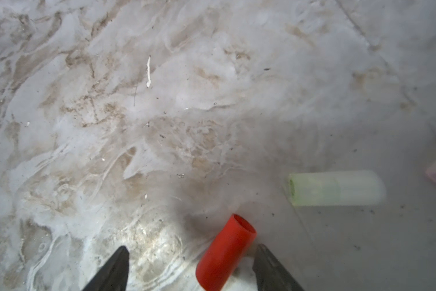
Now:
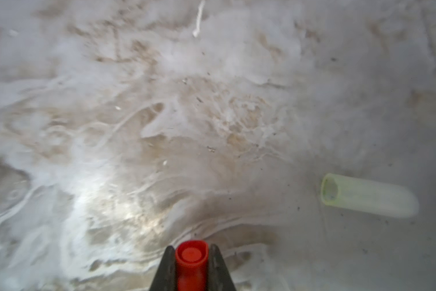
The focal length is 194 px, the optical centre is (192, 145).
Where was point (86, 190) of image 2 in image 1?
[91, 233]
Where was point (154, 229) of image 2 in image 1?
[148, 259]
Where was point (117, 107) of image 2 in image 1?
[103, 159]
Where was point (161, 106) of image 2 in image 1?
[134, 149]
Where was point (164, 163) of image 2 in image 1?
[145, 197]
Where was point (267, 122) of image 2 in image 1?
[222, 140]
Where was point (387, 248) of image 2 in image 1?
[381, 240]
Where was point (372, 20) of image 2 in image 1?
[292, 25]
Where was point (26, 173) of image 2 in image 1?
[48, 227]
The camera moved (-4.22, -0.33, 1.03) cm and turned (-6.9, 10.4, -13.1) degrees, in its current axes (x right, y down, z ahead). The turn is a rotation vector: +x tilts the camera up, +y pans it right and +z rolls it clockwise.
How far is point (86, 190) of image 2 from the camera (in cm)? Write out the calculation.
Same point in image 1: (91, 233)
Lens distortion: small, but non-square pixels can throw off triangulation
Depth by eye ≈ 11.7 cm
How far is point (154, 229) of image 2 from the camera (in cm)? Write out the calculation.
Same point in image 1: (148, 259)
Lens distortion: small, but non-square pixels can throw off triangulation
Depth by eye ≈ 11.5 cm
